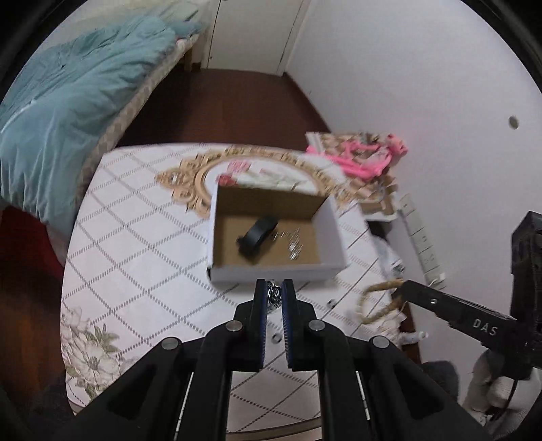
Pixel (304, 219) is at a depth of 36 cm.
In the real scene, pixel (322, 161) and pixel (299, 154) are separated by 6 cm, point to point.
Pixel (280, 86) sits 174 cm from the camera.
